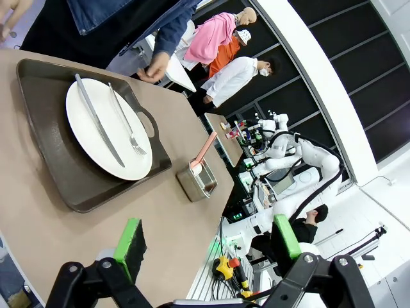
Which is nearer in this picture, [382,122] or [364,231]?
[364,231]

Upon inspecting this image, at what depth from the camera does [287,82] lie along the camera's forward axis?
185.42 inches

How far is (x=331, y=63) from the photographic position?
405.1 cm

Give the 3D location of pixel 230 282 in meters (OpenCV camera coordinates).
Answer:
(0.116, 0.565, 0.948)

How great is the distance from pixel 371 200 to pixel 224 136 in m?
3.17

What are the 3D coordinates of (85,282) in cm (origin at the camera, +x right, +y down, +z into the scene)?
(-5.3, 5.5, 8.3)

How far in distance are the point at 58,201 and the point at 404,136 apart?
19.387 ft

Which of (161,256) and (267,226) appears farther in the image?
(267,226)

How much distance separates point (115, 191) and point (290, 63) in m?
5.12

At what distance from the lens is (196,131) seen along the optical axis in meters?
1.14

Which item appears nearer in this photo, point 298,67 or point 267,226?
point 267,226

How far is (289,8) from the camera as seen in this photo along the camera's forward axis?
4020mm

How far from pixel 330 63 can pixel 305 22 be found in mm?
1019

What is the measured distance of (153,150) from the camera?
627 millimetres

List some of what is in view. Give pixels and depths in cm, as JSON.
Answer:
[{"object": "tray", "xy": [44, 141], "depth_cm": 30.8}]

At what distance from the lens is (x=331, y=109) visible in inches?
168.86

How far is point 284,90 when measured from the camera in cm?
480.0

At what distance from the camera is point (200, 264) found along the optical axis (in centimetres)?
55.6
